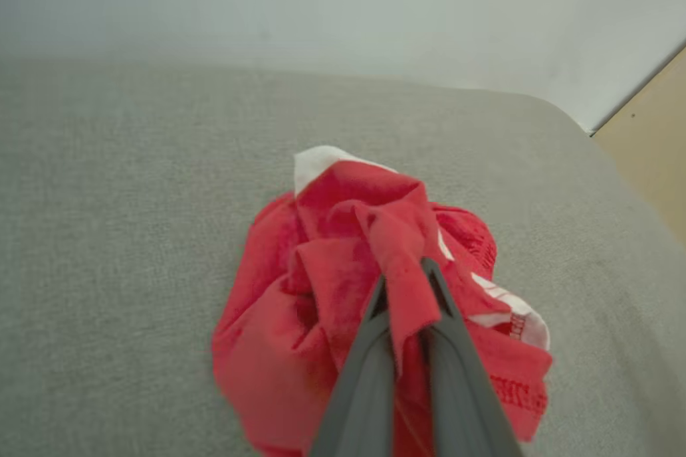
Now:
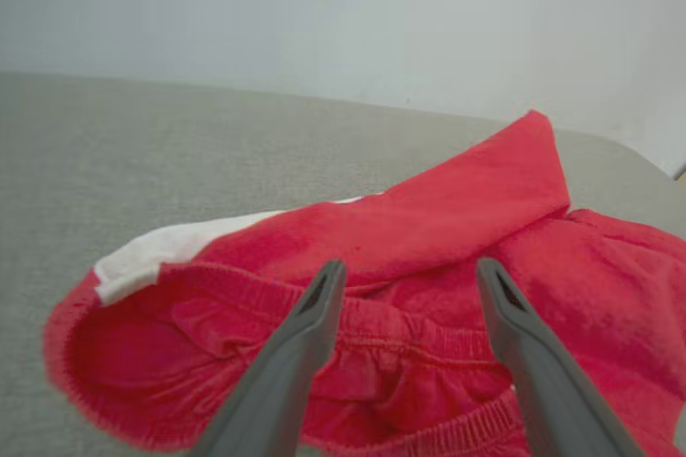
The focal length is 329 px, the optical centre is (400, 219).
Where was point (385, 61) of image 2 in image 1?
[305, 15]
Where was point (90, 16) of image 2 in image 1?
out of view
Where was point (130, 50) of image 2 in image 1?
out of view
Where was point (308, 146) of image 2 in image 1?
[190, 202]
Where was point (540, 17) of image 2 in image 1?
out of view
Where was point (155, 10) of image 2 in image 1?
out of view
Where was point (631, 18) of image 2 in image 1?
out of view
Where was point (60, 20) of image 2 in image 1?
out of view
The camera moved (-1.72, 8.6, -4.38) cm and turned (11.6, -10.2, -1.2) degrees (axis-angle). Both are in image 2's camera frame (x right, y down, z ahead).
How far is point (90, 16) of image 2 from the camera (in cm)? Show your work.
Match in image 1: out of view, so can't triangulate
Depth by eye ≈ 41.2 cm
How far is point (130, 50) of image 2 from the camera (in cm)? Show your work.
Match in image 1: out of view, so can't triangulate
Depth by eye ≈ 45.4 cm
